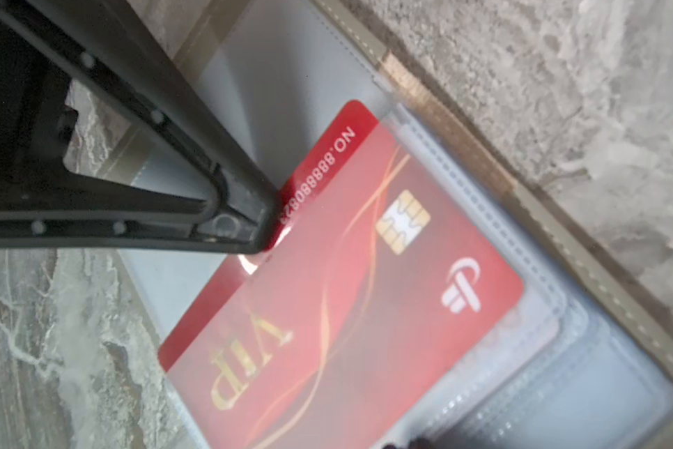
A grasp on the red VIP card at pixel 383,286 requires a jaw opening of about 5 centimeters.
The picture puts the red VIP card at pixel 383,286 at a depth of 10 centimeters.
